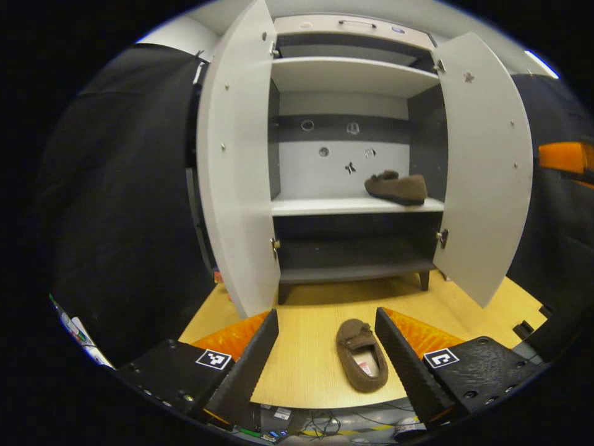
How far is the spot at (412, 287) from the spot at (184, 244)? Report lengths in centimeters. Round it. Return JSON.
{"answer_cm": 107}

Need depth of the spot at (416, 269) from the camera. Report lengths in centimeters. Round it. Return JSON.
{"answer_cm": 44}

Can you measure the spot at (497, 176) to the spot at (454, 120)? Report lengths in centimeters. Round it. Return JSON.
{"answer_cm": 21}

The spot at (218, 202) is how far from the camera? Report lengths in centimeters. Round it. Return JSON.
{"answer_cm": 21}

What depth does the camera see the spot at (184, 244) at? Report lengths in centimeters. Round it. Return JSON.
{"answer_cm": 95}

